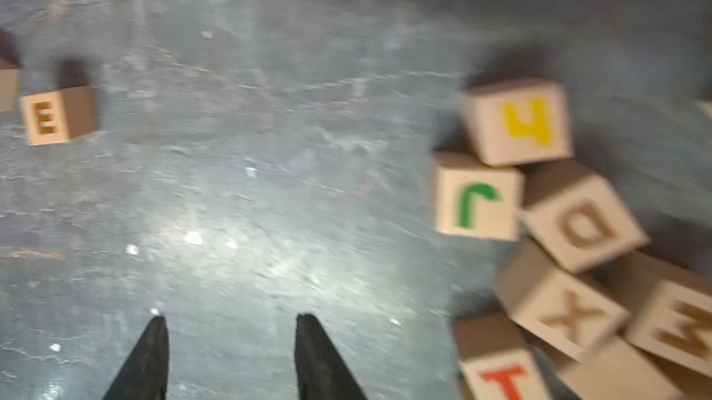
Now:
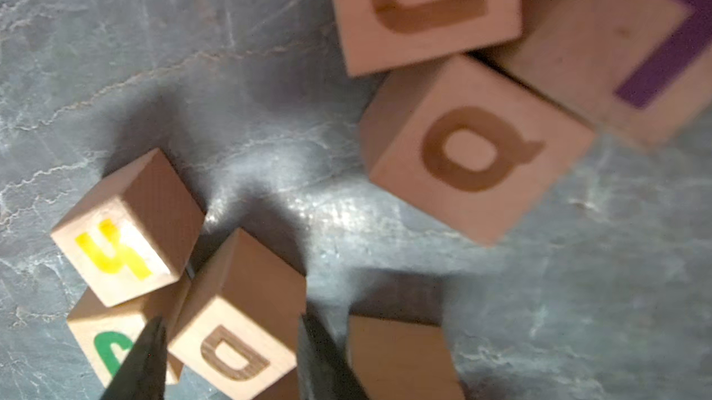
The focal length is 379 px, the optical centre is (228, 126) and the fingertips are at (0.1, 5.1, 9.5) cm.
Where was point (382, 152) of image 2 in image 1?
out of view
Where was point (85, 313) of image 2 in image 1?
[462, 165]
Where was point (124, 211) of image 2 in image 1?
[557, 95]
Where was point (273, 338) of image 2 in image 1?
[631, 218]
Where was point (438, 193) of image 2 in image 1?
out of view
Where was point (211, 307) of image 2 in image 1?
[589, 182]
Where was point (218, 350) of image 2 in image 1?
[573, 219]
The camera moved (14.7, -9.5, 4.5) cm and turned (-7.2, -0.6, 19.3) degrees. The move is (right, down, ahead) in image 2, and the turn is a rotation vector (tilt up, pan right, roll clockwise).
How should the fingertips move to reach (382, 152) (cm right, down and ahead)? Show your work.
Match in image 1: out of view, so can't triangulate
Depth by eye ~ 8.0 cm
Right of the camera = (x - centre x) * depth / focal length = (382 - 228) * 8.0 / 379 = 3.3 cm
Down from the camera = (y - centre y) * depth / focal length = (152 - 126) * 8.0 / 379 = 0.5 cm
Offset = (right, down, depth) - fingertips = (3.3, 0.5, 8.0) - (0.1, 5.1, 9.5) = (3.2, -4.6, -1.5) cm
Would the fingertips close on that exact spot? no
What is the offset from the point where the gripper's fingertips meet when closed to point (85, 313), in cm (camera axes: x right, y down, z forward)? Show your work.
Match in image 1: (462, 165)
Lens distortion: small
With the camera's turn undone = (462, 165) rotated by (7.2, 0.6, -19.3) degrees = (461, 37)
Shift in x = 461 - 85 = 376 px
Pixels from centre = 461 - 228 = 233 px
Depth = (focal length * move right - pixels from centre * move ahead) / shift = (379 * 14.7 - 233 * 4.5) / 376 = (5571.3 - 1048.5) / 376 = 4522.8 / 376 = 12.0 cm
Right of the camera ~ -4.5 cm
Down from the camera ~ 5.5 cm
Offset = (right, down, depth) - fingertips = (-4.5, 5.5, 12.0) - (0.1, 5.1, 9.5) = (-4.6, 0.4, 2.5) cm
Would the fingertips close on that exact spot? no
